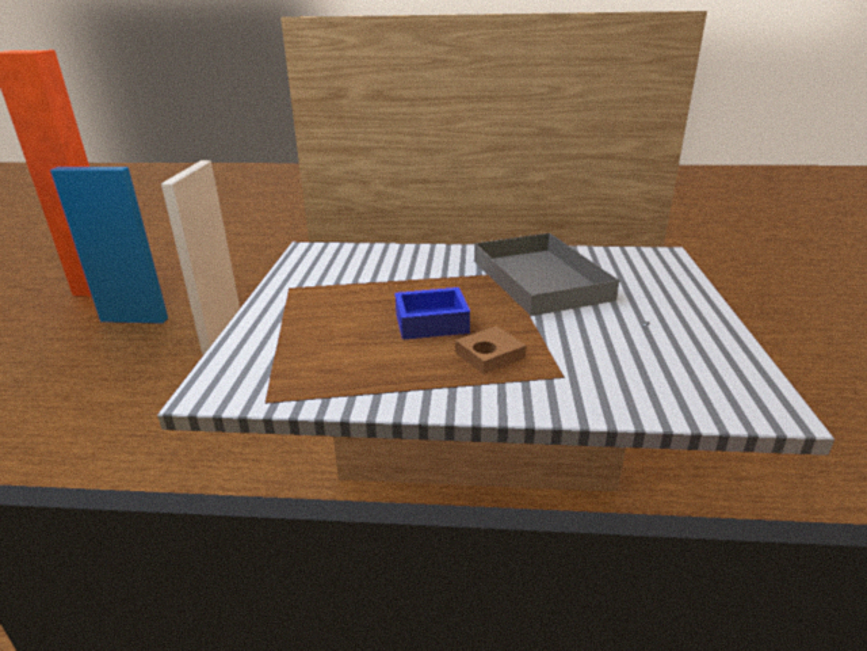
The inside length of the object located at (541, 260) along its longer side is 24.3cm.
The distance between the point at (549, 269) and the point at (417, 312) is 31.3cm.
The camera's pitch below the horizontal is 29°.
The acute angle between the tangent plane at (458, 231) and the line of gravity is 0°.
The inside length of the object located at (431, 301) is 8.9cm.
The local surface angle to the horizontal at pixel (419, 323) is 89°.
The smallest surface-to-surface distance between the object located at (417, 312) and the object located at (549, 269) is 10.2cm.
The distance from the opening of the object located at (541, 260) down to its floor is 3.8cm.
